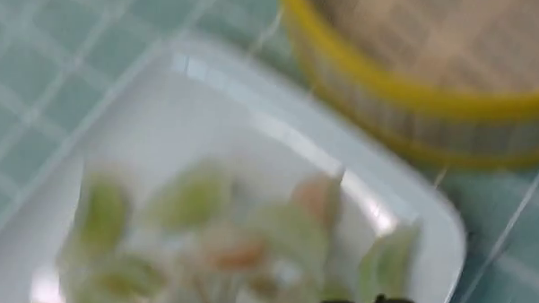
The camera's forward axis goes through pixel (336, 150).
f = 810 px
Query: Output the position of the pale green dumpling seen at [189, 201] relative to the camera: x, y, z in centimetres, axes x right, y down, z forward.
Result: [-8.4, 2.9, 46.5]
